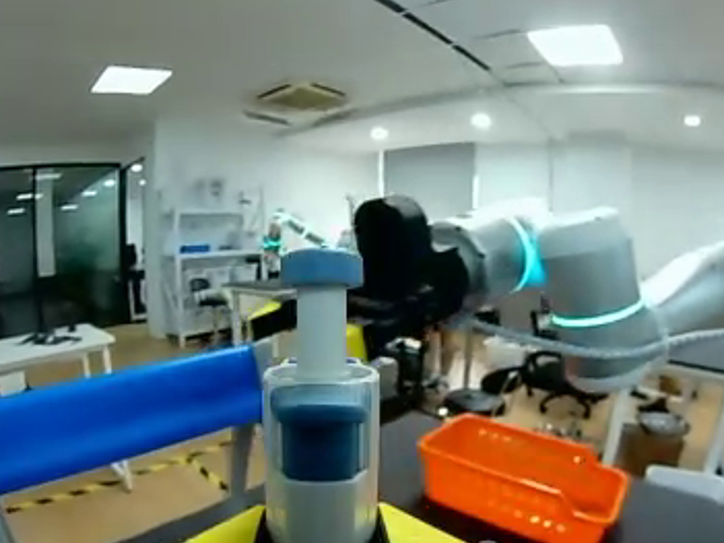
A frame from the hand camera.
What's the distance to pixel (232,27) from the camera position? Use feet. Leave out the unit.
8.6
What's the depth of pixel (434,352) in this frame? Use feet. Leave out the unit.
10.3
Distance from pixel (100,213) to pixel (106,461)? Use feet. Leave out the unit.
19.5
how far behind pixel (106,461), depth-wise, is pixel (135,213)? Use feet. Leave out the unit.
17.2
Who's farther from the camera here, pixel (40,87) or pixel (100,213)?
pixel (100,213)
